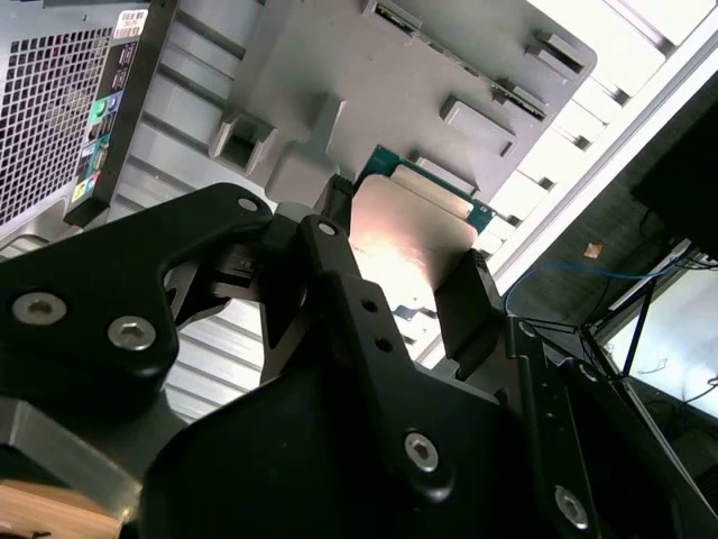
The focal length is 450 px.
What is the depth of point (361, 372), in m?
0.073
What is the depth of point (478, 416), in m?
0.085
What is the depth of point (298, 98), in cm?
32.4
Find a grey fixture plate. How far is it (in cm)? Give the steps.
Location: (312, 49)
Edges: (231, 101), (567, 101)
Size in the image = 567 - 231 = 336 px
Actual size ≈ 24.6 cm
Distance from the camera = focal length × actual size / size in the image = 450 × 24.6 / 336 = 32.9 cm
